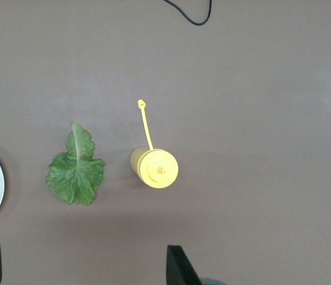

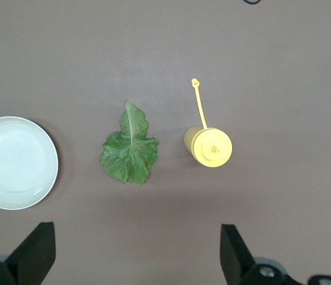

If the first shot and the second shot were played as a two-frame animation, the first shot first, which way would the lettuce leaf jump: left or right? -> right
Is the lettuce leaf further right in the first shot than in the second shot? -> no
